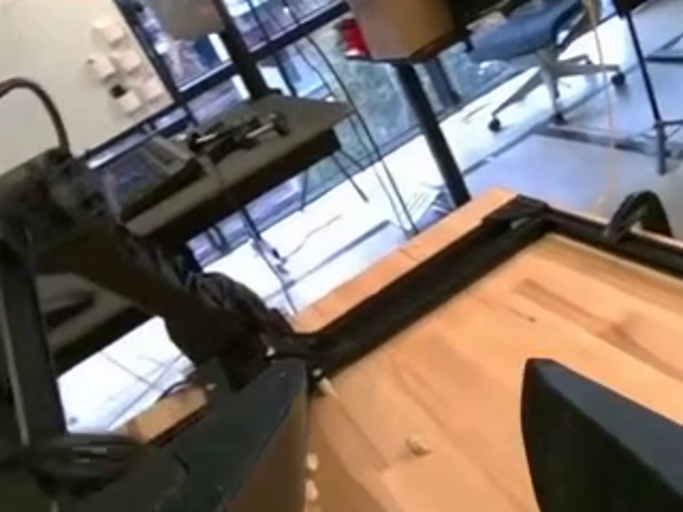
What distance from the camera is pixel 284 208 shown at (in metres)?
3.755

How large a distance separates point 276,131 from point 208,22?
0.667ft

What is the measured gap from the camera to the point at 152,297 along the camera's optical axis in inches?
22.91

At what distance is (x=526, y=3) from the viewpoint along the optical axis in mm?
2418

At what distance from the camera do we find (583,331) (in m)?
0.611

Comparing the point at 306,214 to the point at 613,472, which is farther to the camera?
the point at 306,214

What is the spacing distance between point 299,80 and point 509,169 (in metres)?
1.167

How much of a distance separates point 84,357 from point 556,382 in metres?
1.075

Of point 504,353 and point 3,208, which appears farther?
point 504,353

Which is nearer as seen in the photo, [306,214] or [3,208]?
[3,208]

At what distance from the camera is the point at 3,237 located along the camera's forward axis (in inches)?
14.98

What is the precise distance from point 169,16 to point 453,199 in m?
1.845

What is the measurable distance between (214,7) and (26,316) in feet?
2.669

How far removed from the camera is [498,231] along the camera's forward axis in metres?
0.812

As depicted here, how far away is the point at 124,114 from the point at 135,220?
2.191 metres

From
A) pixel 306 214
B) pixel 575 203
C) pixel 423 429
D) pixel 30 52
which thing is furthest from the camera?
pixel 306 214

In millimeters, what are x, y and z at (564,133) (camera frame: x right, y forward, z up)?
(1054, 3240, 578)

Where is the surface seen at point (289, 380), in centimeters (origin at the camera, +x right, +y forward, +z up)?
(-0.7, 9.5, -1.7)

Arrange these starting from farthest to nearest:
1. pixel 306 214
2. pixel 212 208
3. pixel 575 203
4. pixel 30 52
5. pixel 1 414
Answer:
pixel 306 214 > pixel 30 52 > pixel 575 203 > pixel 212 208 > pixel 1 414

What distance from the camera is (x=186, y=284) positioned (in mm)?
631

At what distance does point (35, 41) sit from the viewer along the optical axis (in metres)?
2.906

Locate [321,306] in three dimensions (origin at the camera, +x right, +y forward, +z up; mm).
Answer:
(-25, 873, -64)

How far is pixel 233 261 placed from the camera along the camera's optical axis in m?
3.560
